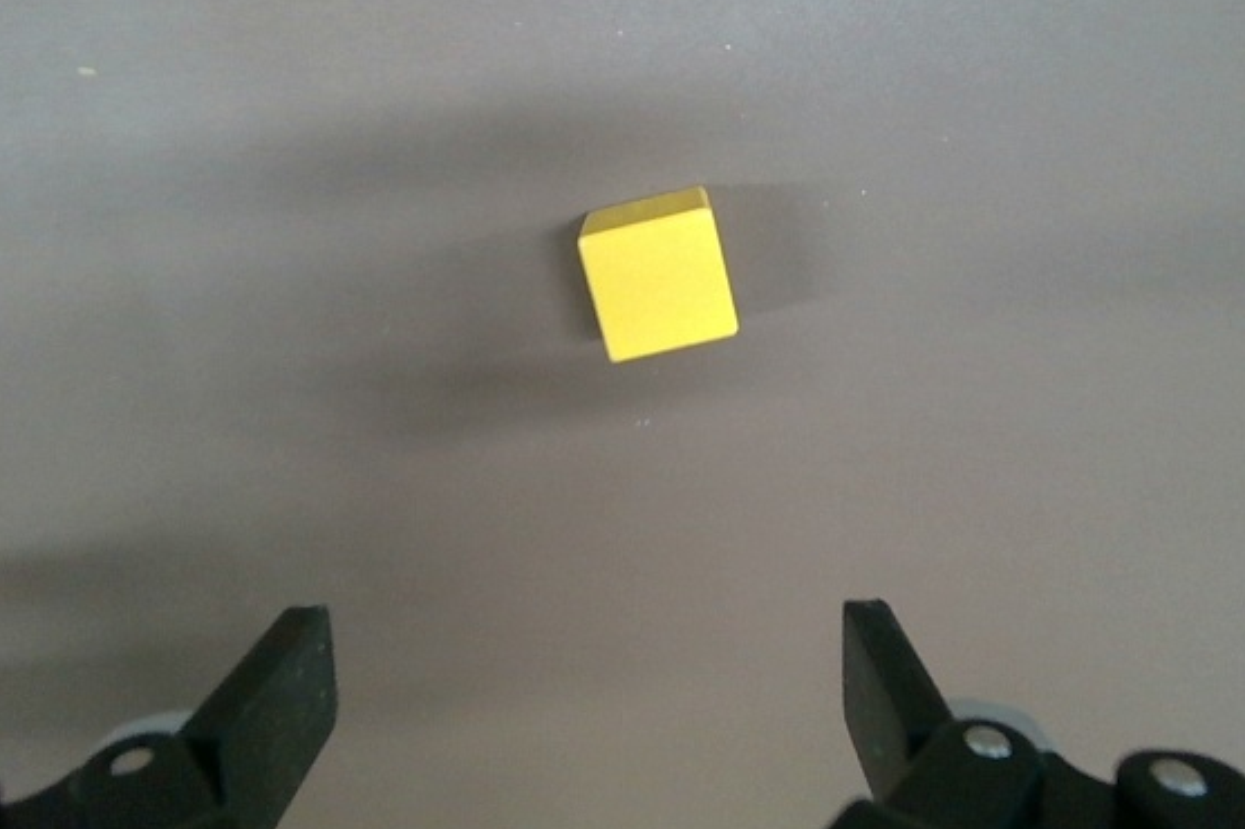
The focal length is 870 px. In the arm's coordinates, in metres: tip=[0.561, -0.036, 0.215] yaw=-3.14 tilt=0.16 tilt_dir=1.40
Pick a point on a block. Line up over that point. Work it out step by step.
Block: pixel (654, 274)
Going straight down, the gripper lands at: (626, 331)
Offset right in the image ≈ 0.011 m
Offset up in the image ≈ 0.023 m
Image right, in the arm's axes = (cos(yaw), sin(yaw)) = (cos(-3.14), sin(-3.14)) = (-1.000, -0.002)
Image up, in the arm's axes = (-sin(yaw), cos(yaw)) = (0.002, -1.000)
Move = offset right × image right + offset up × image up = 0.011 × (-1.000, -0.002) + 0.023 × (0.002, -1.000) = (-0.011, -0.023) m
Target = tip + move = (0.561, -0.036) + (-0.011, -0.023) = (0.550, -0.059) m
Distance to move = √((-0.011)² + (-0.023)²) = 0.025 m
Lined up to begin with (within 0.02 m)? 0.025 ≥ 0.02, so no
